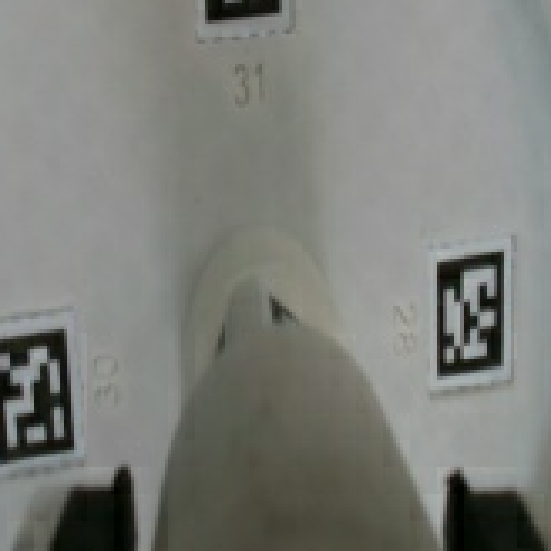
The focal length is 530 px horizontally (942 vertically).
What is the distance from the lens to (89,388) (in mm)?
145

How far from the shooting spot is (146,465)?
15.0 centimetres

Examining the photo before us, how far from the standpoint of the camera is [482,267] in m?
0.157

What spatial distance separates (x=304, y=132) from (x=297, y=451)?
83 millimetres

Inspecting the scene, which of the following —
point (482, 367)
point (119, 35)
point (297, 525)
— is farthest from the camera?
point (482, 367)

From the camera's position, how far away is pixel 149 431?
0.149 metres

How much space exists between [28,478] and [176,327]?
47 millimetres

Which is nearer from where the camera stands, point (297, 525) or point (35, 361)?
point (297, 525)

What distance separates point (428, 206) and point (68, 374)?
0.339ft

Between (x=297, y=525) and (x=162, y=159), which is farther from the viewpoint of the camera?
(x=162, y=159)

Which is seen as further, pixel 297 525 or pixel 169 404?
pixel 169 404

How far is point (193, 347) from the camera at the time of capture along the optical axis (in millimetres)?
144

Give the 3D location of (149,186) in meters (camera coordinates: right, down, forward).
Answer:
(-0.034, -0.013, 0.140)

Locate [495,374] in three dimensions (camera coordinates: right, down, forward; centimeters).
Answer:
(6.6, 1.7, 16.2)

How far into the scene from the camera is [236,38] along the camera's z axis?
0.138 metres

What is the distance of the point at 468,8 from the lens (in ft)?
0.477

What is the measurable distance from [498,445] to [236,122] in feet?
0.318

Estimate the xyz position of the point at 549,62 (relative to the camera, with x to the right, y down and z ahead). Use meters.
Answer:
(0.075, -0.033, 0.149)

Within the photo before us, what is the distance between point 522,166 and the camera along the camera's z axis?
6.07 inches

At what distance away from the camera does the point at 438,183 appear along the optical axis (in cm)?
15.2

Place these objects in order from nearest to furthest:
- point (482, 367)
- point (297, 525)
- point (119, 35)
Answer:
point (297, 525) < point (119, 35) < point (482, 367)

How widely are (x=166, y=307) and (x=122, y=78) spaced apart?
1.43 inches

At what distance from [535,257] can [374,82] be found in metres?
0.057
